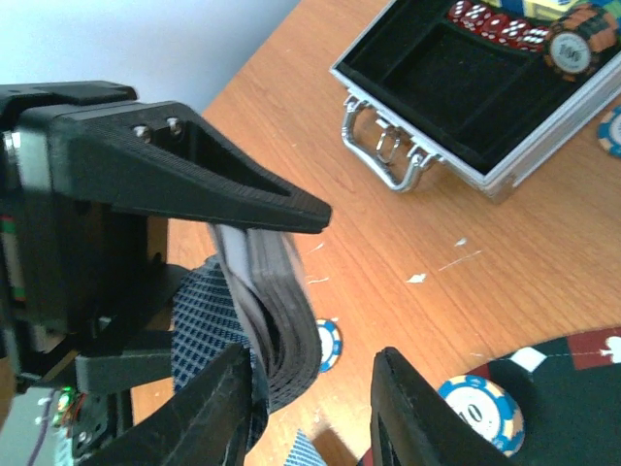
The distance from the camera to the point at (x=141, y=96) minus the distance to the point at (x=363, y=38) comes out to twenty-three centimetres.
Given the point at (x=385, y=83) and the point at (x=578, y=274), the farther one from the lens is the point at (x=385, y=83).
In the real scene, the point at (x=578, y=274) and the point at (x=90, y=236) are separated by twenty-four centimetres, point to point.
